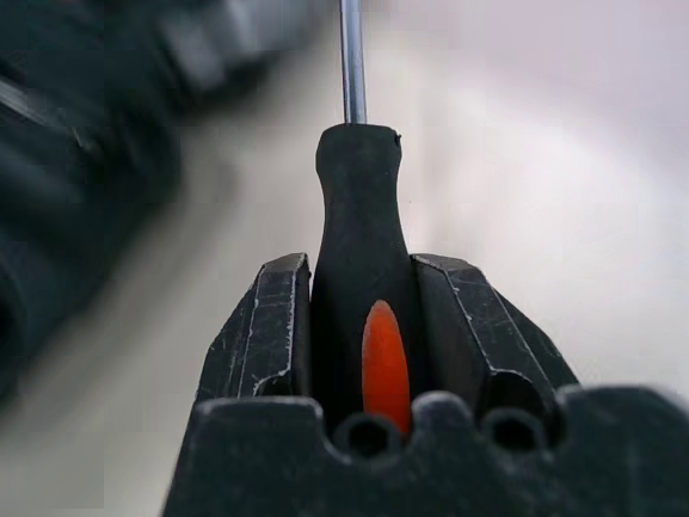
* **camera-to-spot at 397,393 distance:** 3 in
* **camera-to-spot at 11,128 distance:** 7 in
* **camera-to-spot at 420,257 distance:** 4 in
* **camera-to-spot at 491,299 distance:** 3 in
* **camera-to-spot at 473,301 distance:** 3 in
* **3D distance between the spot at 491,299 and the spot at 420,257:** 1 in
